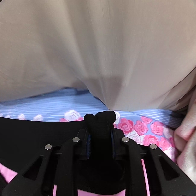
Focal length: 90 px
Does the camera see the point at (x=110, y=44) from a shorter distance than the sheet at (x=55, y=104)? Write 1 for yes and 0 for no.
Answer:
1
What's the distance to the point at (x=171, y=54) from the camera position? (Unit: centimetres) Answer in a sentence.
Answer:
In camera coordinates, the point at (x=171, y=54) has a depth of 8 cm.
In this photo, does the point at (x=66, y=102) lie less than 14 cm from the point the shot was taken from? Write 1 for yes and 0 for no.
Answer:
0
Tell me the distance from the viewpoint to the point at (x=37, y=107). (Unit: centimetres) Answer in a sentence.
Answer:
In this image, the depth of the point at (x=37, y=107) is roughly 24 cm.
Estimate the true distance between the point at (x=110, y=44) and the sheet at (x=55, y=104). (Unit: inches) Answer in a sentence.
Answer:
The segment joining the point at (x=110, y=44) and the sheet at (x=55, y=104) has a length of 9 in.
